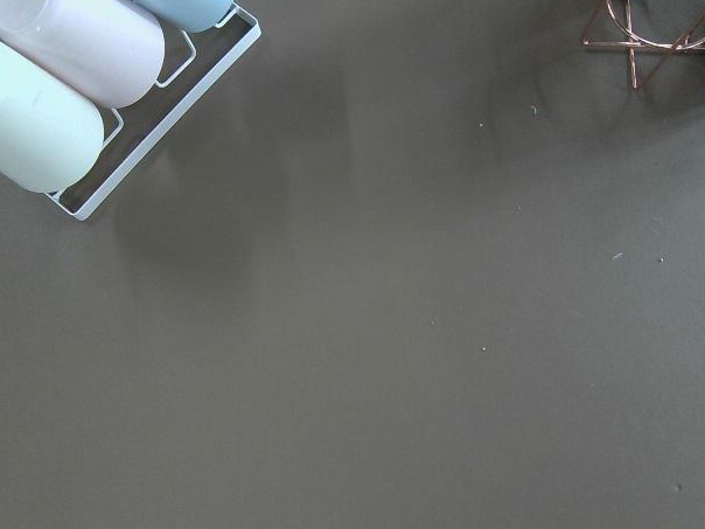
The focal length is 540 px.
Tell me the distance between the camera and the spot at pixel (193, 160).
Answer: That's 45.6 cm.
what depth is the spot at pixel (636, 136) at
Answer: It's roughly 44.5 cm from the lens.
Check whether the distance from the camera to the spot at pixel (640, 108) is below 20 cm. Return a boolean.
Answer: False
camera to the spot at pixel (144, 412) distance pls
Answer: It's about 40.6 cm away.
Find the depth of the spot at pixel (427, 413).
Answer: The depth is 39.8 cm.
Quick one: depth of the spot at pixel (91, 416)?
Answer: About 40.7 cm from the camera.
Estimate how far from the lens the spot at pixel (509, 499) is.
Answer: Roughly 38.1 cm.
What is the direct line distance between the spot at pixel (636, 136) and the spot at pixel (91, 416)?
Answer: Around 48.2 cm.
